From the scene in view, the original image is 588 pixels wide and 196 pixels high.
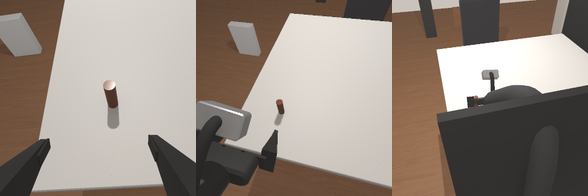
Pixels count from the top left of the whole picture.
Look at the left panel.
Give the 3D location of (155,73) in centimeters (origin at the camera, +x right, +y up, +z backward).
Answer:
(12.9, 5.6, -37.5)

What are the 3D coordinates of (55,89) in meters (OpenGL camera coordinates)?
(-0.098, 0.020, -0.400)

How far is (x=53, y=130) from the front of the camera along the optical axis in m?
0.346

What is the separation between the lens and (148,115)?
32.7 centimetres

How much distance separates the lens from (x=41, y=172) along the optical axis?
309 mm

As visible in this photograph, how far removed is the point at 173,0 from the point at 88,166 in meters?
0.528

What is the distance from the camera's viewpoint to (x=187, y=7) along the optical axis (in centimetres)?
47.6

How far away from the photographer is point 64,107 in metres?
0.371

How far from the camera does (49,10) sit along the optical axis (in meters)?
2.362

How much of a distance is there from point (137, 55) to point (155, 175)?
0.881ft

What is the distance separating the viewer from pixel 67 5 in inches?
23.00

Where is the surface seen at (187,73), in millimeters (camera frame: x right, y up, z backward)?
(195, 52, -359)

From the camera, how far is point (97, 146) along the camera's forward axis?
0.314 metres

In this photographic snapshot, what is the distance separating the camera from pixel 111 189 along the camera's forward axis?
3.619ft
